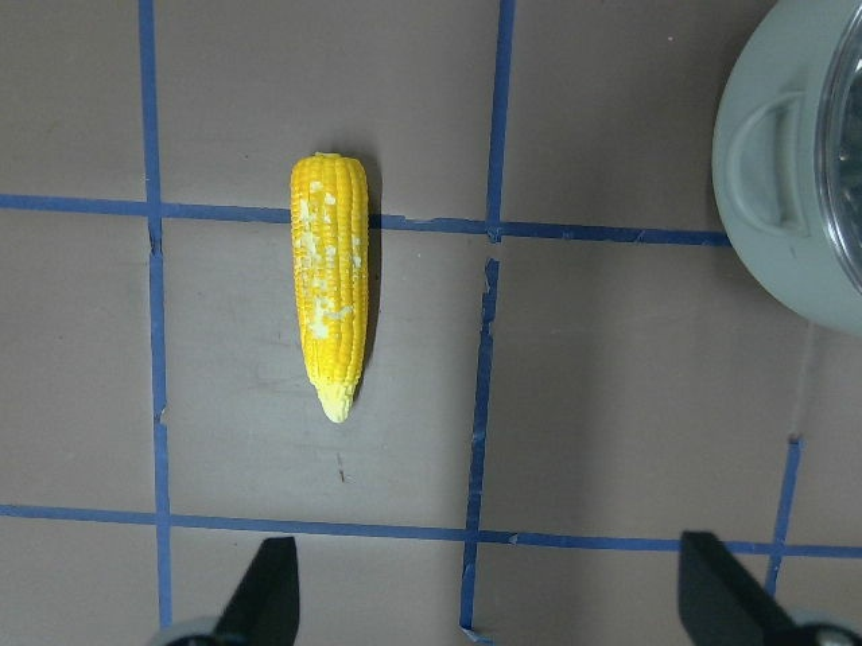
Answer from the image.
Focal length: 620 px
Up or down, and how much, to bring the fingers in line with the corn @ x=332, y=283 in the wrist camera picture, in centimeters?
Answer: Up: 5.7 centimetres.
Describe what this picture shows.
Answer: A yellow toy ear of corn lies on a grey surface marked with a grid of blue tape, with part of a pale pot with a glass lid at the upper right and dark gripper fingers at the bottom.
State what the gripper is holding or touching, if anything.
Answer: Nothing, it's empty
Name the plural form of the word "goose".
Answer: Geese
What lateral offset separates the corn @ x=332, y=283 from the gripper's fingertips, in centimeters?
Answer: Left: 8.0 centimetres.
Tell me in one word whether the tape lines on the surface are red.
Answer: Blue
